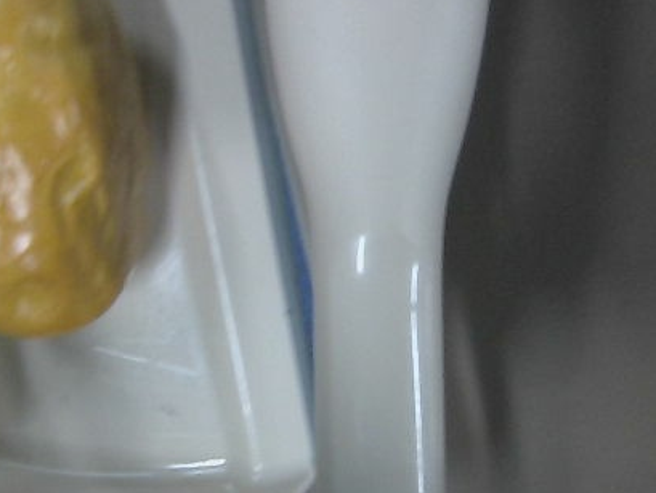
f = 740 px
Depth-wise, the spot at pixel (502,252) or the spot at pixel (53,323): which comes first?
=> spot at pixel (53,323)
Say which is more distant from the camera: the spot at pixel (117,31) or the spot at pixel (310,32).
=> spot at pixel (117,31)
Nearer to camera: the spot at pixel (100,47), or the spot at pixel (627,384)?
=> spot at pixel (100,47)
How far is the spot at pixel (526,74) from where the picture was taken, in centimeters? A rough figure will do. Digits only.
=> 20
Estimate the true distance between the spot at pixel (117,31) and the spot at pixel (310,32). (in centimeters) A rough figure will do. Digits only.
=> 8
